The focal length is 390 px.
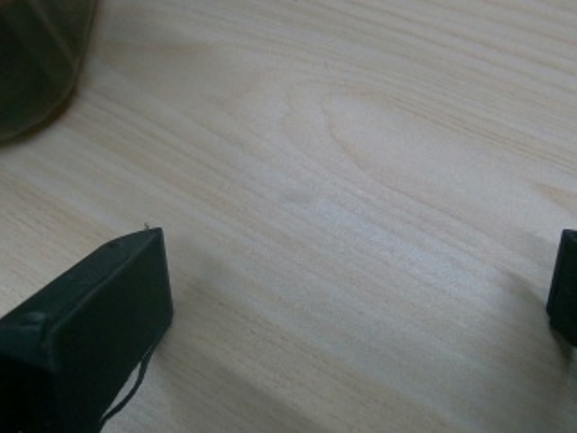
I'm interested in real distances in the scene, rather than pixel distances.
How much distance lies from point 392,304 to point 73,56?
0.14m

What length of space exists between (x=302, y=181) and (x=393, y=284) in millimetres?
40

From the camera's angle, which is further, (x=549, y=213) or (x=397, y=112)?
(x=397, y=112)

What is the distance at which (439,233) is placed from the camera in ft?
0.34

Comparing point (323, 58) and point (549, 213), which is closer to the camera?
point (549, 213)

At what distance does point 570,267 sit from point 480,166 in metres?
0.04

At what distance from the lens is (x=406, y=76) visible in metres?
0.13

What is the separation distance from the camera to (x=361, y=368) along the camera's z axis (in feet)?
0.30

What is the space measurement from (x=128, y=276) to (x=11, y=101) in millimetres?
96

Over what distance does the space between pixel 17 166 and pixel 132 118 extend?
3.7cm

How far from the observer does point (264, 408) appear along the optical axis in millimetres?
90

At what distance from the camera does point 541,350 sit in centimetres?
8.9

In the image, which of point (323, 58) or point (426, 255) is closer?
point (426, 255)

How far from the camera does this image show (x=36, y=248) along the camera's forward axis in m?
0.11

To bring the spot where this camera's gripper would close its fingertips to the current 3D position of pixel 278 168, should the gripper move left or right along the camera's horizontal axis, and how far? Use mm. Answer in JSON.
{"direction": "left", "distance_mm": 22}

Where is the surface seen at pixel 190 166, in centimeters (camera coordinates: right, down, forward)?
(-3.0, -1.5, 12.2)

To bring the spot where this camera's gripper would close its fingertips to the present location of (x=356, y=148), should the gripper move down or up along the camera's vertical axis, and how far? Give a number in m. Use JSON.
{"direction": "up", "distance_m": 0.029}

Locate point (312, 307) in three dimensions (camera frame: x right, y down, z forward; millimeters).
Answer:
(6, 23, 99)

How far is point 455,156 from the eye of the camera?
11.6 centimetres

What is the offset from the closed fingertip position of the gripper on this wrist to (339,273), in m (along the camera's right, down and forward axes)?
(-0.005, 0.006, -0.009)

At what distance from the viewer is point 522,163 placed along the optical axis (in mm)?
112

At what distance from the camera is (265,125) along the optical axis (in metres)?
0.13

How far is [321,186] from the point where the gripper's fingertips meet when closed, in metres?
0.02

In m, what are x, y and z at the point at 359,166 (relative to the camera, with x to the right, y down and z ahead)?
(0.022, -0.015, 0.117)

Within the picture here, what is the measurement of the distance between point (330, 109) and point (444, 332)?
0.08 meters
